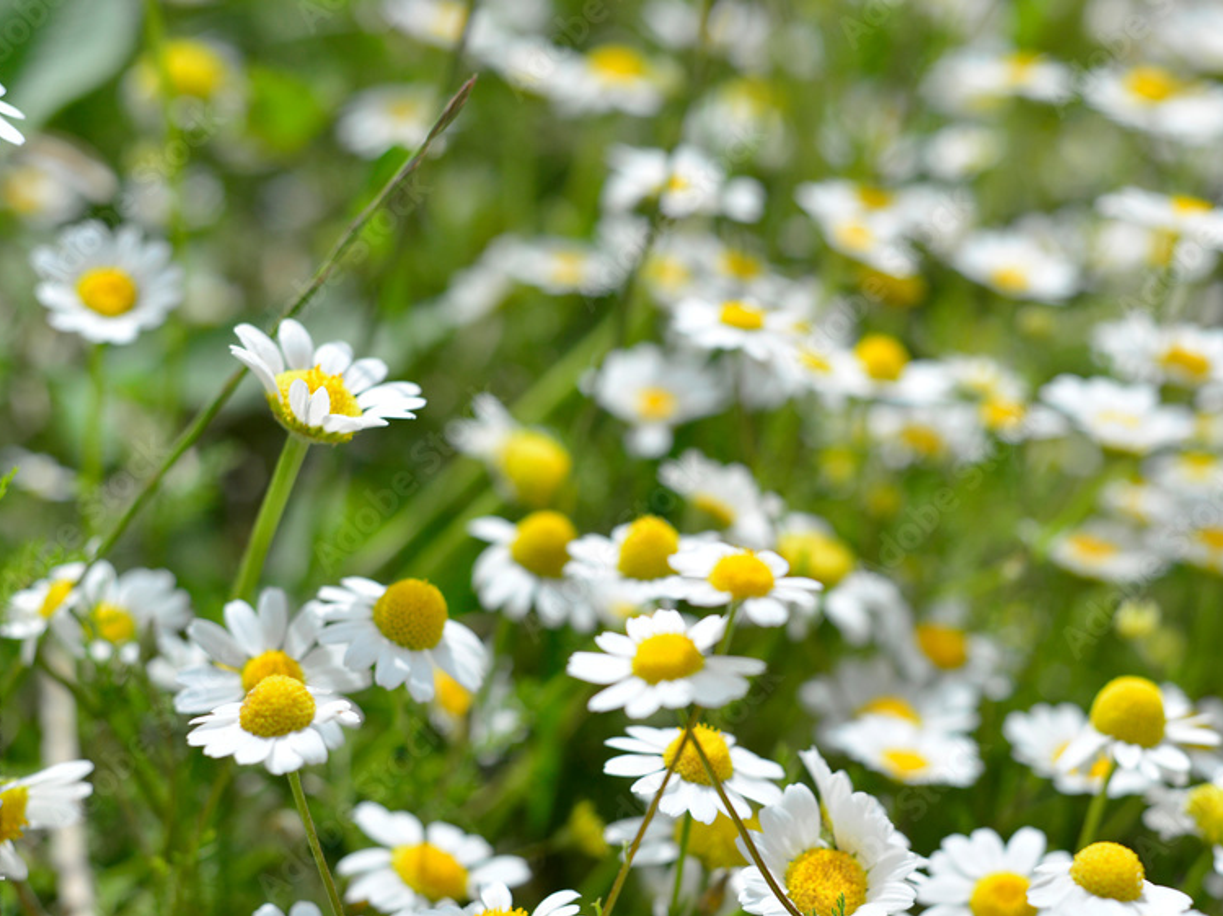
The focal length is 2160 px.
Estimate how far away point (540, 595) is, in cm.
22.9
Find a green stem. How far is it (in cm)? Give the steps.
Pixel: (269, 515)
Edges: (238, 598), (299, 435)
Apparent size = sqrt((299 - 238)^2 + (598 - 435)^2) = 174 px
Real size: about 1.7 cm
Depth = focal length * real size / apparent size = 2160 * 1.7 / 174 = 21.1 cm
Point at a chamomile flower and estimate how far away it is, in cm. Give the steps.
Pixel: (662, 667)
Edges: (568, 670), (765, 662)
Apparent size = sqrt((765 - 568)^2 + (670 - 662)^2) = 197 px
Real size: about 1.8 cm
Depth = focal length * real size / apparent size = 2160 * 1.8 / 197 = 19.7 cm
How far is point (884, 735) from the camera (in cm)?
23.8
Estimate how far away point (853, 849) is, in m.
0.20
